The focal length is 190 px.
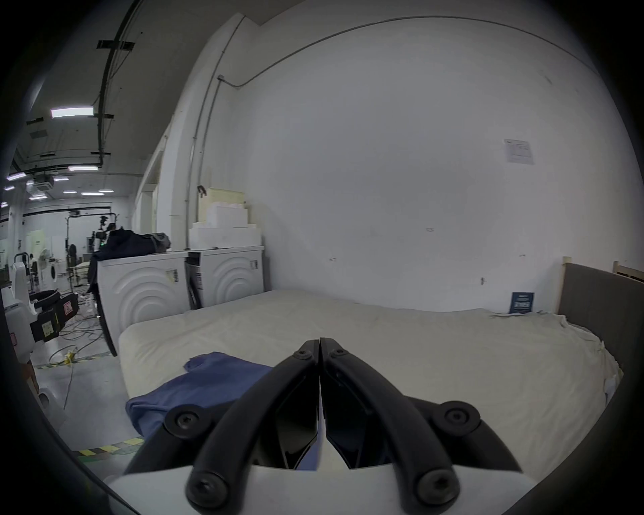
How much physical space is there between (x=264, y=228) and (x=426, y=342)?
5.043 ft

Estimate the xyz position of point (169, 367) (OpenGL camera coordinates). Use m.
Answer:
(-0.495, -0.357, -0.417)

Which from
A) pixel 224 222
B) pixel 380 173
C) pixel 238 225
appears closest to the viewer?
pixel 380 173

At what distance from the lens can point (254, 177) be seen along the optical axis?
1734 millimetres

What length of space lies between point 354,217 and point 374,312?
24.70 inches

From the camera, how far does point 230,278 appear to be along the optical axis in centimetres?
126.6

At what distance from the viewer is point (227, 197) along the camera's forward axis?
4.769ft

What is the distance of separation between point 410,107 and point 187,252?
1734 mm

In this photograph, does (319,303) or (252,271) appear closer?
(319,303)

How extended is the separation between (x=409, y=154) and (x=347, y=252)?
2.517 feet

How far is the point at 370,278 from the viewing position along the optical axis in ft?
3.980

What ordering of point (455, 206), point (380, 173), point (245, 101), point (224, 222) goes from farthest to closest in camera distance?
point (245, 101), point (224, 222), point (380, 173), point (455, 206)

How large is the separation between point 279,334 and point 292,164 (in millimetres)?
1329

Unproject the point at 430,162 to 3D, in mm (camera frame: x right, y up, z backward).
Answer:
(656, 579, -942)

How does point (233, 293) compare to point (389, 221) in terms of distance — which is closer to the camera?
point (389, 221)

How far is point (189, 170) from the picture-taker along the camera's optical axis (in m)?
1.614

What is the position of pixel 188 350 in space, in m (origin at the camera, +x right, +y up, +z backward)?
(-0.495, -0.340, -0.537)

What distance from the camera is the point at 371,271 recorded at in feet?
3.962

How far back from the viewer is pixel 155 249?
959 millimetres

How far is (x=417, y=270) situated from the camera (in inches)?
41.51

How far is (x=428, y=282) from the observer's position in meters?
1.023

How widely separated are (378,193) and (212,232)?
1.141 metres

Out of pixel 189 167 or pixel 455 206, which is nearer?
pixel 455 206
